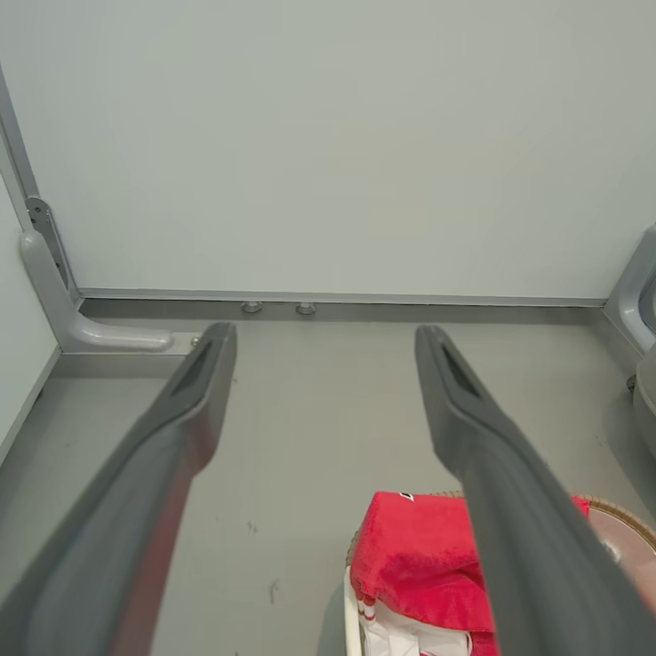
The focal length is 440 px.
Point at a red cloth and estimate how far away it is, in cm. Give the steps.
Pixel: (415, 570)
Edge pixels: (423, 621), (432, 496)
Size in pixels = sqrt((432 - 423)^2 + (621 - 496)^2) = 125 px
True size ≈ 9.8 cm
Distance = focal length * true size / size in pixels = 440 * 9.8 / 125 = 34.5 cm
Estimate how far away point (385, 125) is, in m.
0.619
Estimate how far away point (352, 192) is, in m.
0.683
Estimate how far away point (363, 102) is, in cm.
59.8
